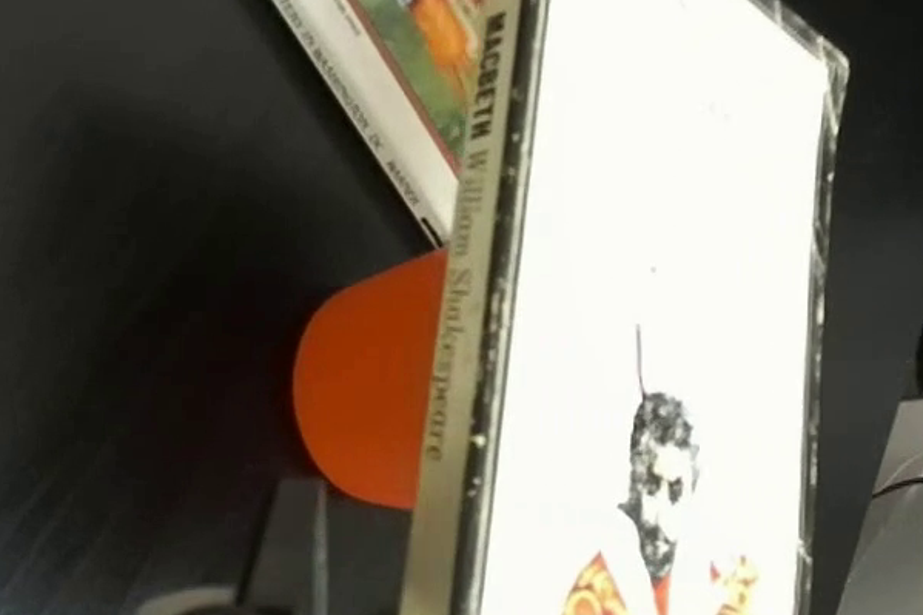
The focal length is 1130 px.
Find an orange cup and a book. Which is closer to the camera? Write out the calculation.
Orange cup: pixel (373, 325), depth ≈ 25.7 cm
Book: pixel (606, 561), depth ≈ 20.1 cm
Comparison: 20.1 < 25.7
Closer to the camera: book
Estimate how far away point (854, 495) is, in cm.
50.7
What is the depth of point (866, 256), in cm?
53.3
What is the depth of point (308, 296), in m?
0.285
